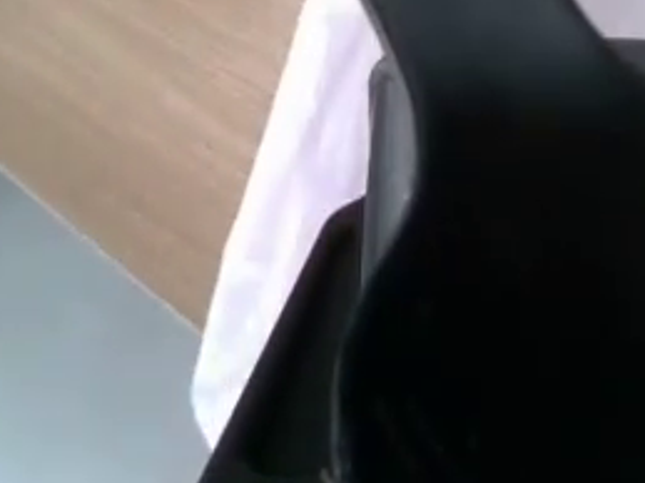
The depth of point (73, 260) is 1.61 meters.
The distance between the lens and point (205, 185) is 0.41 meters.
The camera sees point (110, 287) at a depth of 1.54 meters.
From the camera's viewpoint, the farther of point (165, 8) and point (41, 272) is point (41, 272).
